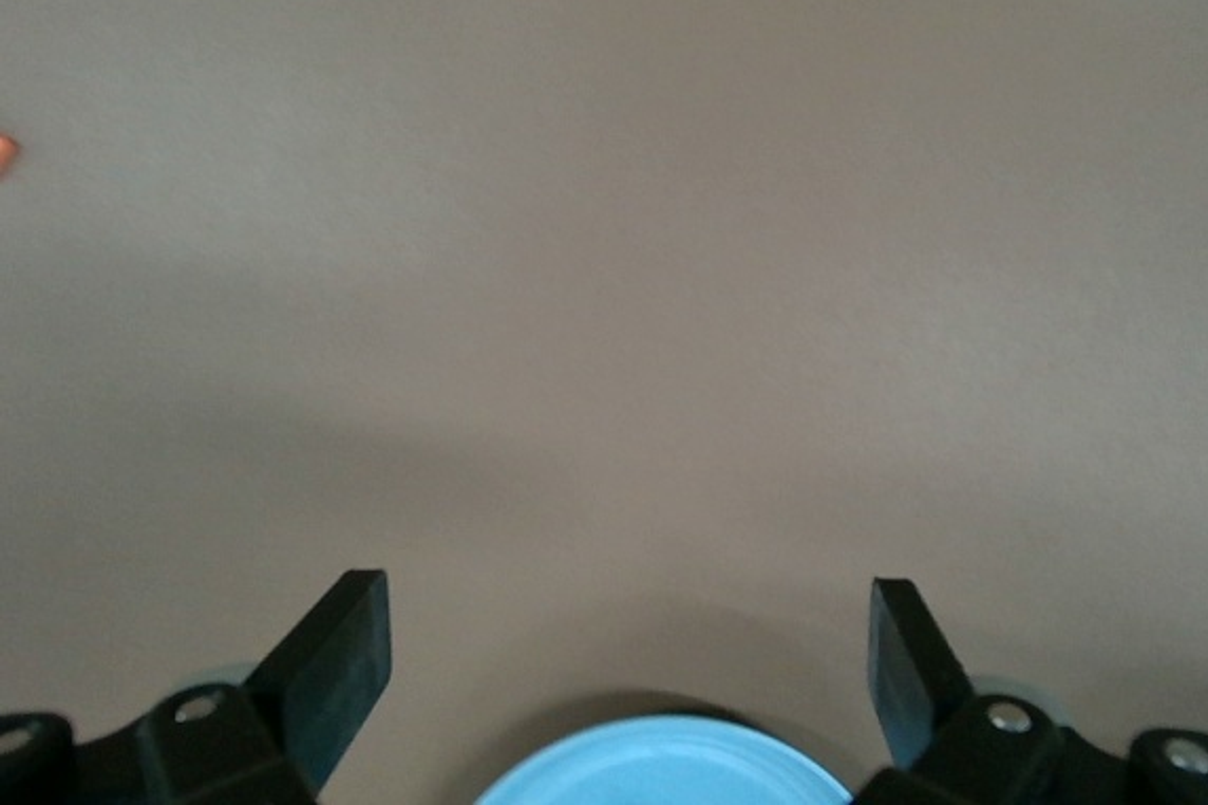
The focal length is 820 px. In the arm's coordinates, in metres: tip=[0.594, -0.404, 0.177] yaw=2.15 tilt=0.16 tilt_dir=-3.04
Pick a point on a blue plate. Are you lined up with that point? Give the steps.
Blue plate: at (649, 761)
Spot straight below the gripper: (628, 477)
Gap right in the picture ≈ 0.006 m
Gap up in the picture ≈ -0.116 m
Picture right, in the arm's axes = (cos(yaw), sin(yaw)) = (cos(2.15), sin(2.15)) = (-0.547, 0.837)
Picture up, in the arm's axes = (-sin(yaw), cos(yaw)) = (-0.837, -0.547)
Move = gap right · picture right + gap up · picture up = 0.006 · (-0.547, 0.837) + (-0.116) · (-0.837, -0.547) = (0.094, 0.068) m
New position = tip + move = (0.594, -0.404) + (0.094, 0.068) = (0.688, -0.336) m
Distance to move = √(0.094² + 0.068²) = 0.116 m
Lined up (within 0.02 m)? 0.116 ≥ 0.02, so no
